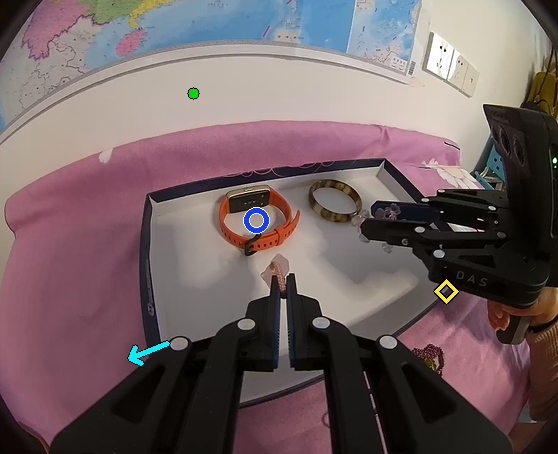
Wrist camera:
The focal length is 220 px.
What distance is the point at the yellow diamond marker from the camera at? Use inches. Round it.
Roughly 6 in.
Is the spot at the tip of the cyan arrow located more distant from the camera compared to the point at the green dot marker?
No.
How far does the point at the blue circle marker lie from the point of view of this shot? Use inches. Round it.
Roughly 8 in.
